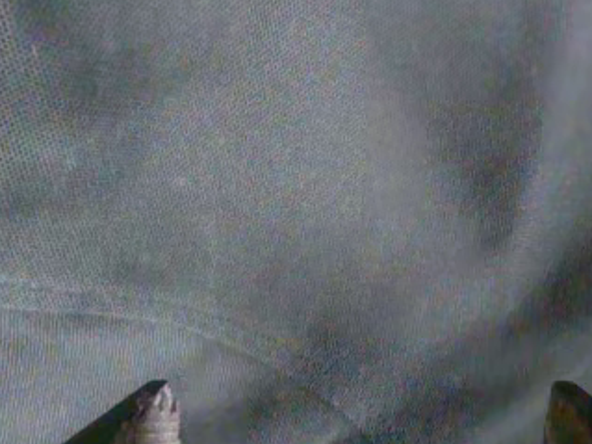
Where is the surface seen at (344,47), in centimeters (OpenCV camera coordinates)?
(1.2, -4.1, 13.9)

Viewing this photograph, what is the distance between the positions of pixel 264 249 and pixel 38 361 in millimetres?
61

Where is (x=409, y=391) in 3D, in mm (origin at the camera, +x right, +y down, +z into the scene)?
(33, 49, 172)

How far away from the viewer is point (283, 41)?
0.138m

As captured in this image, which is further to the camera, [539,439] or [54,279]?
[539,439]

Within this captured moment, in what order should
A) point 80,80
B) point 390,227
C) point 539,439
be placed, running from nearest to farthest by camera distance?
point 80,80
point 390,227
point 539,439

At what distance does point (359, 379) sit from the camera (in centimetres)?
16.9

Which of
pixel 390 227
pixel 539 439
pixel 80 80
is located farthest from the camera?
pixel 539 439

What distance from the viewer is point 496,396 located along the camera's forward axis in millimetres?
178

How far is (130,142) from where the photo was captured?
5.54 inches

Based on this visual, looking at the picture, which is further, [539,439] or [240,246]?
[539,439]

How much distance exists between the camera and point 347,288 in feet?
0.522

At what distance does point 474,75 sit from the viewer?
14.5 cm

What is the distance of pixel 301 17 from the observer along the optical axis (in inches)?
5.37

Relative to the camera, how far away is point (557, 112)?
0.496ft

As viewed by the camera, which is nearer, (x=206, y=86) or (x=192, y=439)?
(x=206, y=86)

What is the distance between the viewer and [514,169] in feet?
0.508

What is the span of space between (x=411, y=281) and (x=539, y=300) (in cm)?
4.1

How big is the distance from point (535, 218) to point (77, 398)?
0.421ft

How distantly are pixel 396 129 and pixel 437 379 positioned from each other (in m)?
0.075

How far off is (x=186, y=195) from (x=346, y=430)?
3.21 inches

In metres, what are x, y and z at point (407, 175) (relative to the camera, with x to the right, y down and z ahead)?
(0.029, -0.012, 0.151)

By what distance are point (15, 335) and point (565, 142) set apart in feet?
0.480
